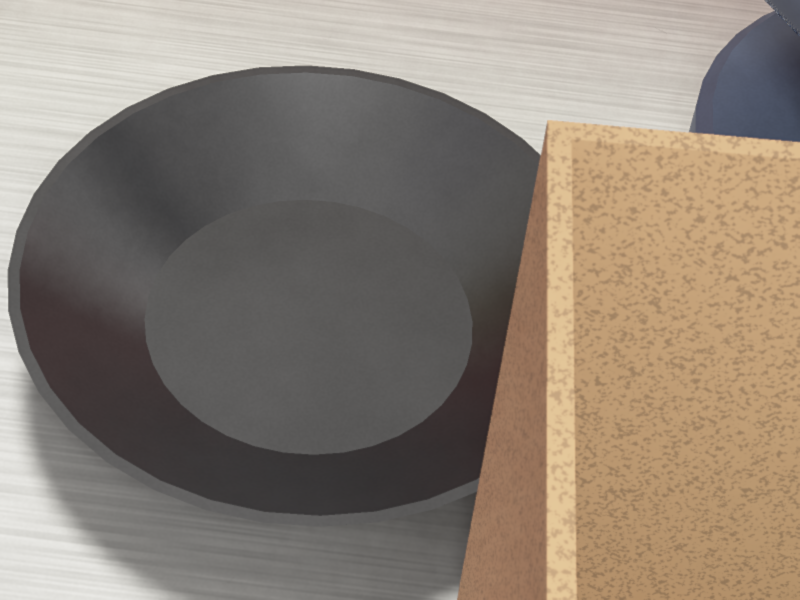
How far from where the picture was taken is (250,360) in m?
0.495

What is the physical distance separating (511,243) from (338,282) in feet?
0.158

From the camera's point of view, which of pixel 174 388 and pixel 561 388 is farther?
pixel 174 388

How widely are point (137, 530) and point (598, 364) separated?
0.148 meters

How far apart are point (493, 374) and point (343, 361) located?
3.9cm

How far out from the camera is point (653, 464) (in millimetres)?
391

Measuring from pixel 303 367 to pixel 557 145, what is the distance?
188 mm

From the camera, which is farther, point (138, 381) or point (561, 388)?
point (138, 381)

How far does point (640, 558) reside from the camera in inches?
16.45

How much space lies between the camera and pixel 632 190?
0.329m

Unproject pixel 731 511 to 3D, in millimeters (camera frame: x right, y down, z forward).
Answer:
(70, 45, 402)

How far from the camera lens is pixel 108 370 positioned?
0.481 meters

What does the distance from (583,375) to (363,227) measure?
16.8cm

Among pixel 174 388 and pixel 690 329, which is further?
pixel 174 388

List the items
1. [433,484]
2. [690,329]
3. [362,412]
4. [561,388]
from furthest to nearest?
[362,412] > [433,484] > [690,329] > [561,388]

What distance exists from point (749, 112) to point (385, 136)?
0.101 meters

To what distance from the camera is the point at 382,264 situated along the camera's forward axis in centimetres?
51.9

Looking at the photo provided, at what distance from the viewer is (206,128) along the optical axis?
20.86 inches

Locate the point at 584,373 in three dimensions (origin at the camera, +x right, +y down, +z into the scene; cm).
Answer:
(3.6, 1.4, 36.9)

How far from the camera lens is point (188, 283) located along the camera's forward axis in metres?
0.510

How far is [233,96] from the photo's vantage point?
53.3 cm

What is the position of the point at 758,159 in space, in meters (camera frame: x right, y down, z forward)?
(0.061, -0.024, 0.322)

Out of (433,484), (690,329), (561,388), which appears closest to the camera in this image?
(561,388)
